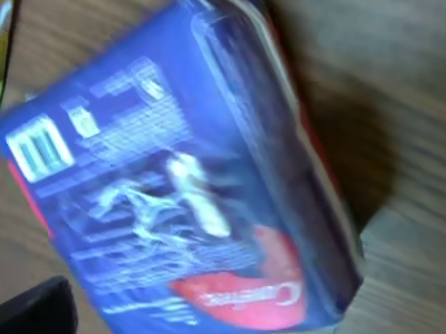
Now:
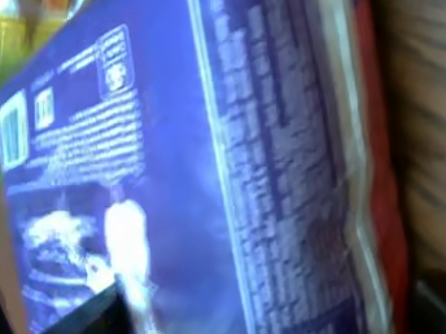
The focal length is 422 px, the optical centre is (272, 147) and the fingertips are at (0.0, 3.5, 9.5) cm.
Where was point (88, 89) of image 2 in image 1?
[128, 101]
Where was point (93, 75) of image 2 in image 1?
[133, 92]
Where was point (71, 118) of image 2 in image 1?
[117, 121]
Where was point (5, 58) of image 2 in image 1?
out of view
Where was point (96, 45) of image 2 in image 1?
[129, 75]
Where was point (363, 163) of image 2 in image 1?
[294, 101]
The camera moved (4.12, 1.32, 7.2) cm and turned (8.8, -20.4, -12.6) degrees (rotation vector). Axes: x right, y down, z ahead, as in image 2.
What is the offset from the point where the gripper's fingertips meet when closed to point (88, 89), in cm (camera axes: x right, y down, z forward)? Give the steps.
Match in image 1: (128, 101)
Lens distortion: small
With the camera's turn undone = (128, 101) rotated by (-8.8, 20.4, 12.6) degrees = (289, 154)
Shift in x = 289 − 88 = 201 px
Pixels from centre = 289 − 272 = 17 px
Depth = (focal length × move right − pixels from centre × move ahead) ÷ shift = (422 × 4.12 − 17 × 7.2) ÷ 201 = (1738.64 − 122.4) ÷ 201 = 1616.24 ÷ 201 = 8.0 cm
Right of the camera = (x − centre x) × depth ÷ focal length = (88 − 272) × 8.0 ÷ 422 = -3.5 cm
Down from the camera = (y − centre y) × depth ÷ focal length = (89 − 147) × 8.0 ÷ 422 = -1.1 cm
Offset = (right, down, depth) − fingertips = (-3.5, -1.1, 8.0) − (0.0, 3.5, 9.5) = (-3.5, -4.6, -1.5) cm
Would the fingertips close on that exact spot? no
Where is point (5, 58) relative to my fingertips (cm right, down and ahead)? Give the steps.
Match in image 1: out of view, so can't triangulate
Depth by eye ≈ 18.0 cm
Right of the camera = (x − centre x) × depth ÷ focal length = (5 − 272) × 18.0 ÷ 422 = -11.4 cm
Down from the camera = (y − centre y) × depth ÷ focal length = (58 − 147) × 18.0 ÷ 422 = -3.8 cm
Offset = (right, down, depth) − fingertips = (-11.4, -3.8, 18.0) − (0.0, 3.5, 9.5) = (-11.4, -7.3, 8.5) cm
Would the fingertips close on that exact spot? no
